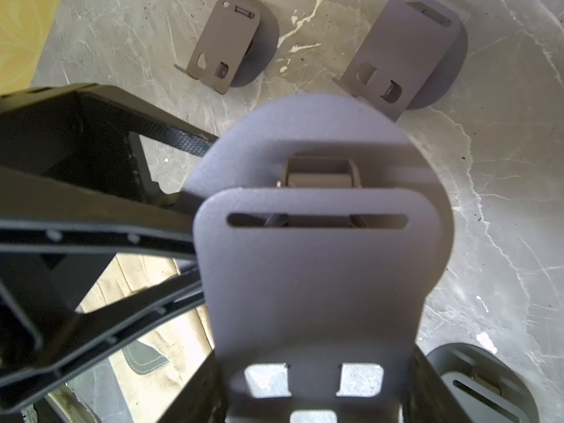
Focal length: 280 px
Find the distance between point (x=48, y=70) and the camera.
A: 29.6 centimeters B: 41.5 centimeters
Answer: B
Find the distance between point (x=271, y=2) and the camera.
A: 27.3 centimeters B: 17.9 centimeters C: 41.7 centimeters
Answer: A
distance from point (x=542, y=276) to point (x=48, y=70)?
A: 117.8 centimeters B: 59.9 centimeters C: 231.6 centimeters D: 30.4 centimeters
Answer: B
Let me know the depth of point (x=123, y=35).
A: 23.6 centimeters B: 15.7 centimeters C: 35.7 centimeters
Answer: C
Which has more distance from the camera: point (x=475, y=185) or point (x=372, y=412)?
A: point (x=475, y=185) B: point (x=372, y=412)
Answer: A
